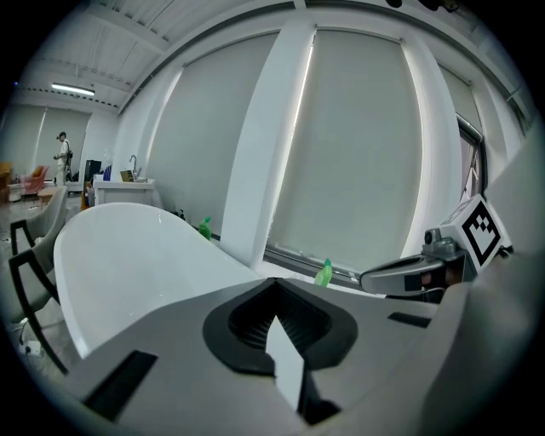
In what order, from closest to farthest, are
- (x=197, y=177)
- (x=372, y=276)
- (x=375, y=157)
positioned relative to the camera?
(x=372, y=276), (x=375, y=157), (x=197, y=177)

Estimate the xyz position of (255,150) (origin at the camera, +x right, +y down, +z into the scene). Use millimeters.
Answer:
(-82, -300, 537)

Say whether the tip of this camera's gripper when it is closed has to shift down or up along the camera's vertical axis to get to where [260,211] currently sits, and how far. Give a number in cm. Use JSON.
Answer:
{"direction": "up", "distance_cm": 7.7}

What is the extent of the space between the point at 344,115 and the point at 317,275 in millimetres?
841

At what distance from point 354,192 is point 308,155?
29.6cm

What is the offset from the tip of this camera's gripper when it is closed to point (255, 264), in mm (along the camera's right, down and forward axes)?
(-105, 211, 577)

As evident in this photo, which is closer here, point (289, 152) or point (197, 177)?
point (289, 152)

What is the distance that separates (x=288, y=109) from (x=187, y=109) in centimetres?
106.2

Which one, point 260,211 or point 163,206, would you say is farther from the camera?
point 163,206

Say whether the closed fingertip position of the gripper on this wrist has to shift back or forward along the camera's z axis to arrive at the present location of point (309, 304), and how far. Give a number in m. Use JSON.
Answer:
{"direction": "back", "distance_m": 0.046}

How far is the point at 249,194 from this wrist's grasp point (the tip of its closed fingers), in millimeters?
496

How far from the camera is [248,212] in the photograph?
576 mm

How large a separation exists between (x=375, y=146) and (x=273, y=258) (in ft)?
2.92

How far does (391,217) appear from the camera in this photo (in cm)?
51.4

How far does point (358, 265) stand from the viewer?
1.929ft

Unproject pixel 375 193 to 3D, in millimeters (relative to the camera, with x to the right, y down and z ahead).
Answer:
(500, -114, 532)

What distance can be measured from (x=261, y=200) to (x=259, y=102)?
49.3cm

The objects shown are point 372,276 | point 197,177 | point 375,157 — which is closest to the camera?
point 372,276

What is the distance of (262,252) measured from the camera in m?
0.76

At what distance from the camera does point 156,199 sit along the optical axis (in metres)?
0.83

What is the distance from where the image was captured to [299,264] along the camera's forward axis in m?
0.83

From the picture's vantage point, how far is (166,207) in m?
1.02

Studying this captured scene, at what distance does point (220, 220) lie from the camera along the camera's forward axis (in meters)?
0.84

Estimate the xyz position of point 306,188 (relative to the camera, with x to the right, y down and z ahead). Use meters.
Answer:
(0.168, -0.145, 0.639)

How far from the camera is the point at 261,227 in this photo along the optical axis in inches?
24.21

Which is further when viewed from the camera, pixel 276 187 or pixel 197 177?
pixel 197 177

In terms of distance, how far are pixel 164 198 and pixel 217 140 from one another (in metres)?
0.79
